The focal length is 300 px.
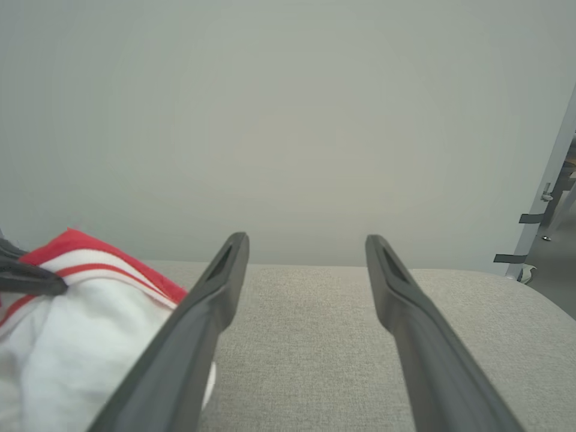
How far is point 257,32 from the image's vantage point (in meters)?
0.468

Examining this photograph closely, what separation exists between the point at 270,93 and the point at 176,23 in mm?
187

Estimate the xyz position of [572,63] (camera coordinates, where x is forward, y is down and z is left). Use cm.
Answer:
(43.0, -24.3, -45.1)

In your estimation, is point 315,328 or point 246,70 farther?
point 246,70

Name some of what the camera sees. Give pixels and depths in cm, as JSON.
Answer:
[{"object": "plain pale partition", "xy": [273, 120], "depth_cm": 52.2}]

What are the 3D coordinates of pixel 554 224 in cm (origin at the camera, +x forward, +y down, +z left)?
(136.4, 4.0, -130.6)

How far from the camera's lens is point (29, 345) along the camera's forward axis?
0.410 feet

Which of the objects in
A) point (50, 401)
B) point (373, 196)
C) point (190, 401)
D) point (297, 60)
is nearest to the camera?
point (190, 401)

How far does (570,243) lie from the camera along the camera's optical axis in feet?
4.368

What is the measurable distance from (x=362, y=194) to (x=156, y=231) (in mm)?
446

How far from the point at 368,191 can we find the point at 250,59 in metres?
0.312

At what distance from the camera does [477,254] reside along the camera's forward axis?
1.933ft

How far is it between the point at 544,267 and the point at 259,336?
139.4 cm

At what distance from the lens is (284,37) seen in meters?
0.466

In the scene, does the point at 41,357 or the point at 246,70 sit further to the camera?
the point at 246,70

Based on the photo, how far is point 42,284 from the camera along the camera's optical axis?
0.134m

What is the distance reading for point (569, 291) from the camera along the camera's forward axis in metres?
1.021

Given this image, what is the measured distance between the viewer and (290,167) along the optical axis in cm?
55.5
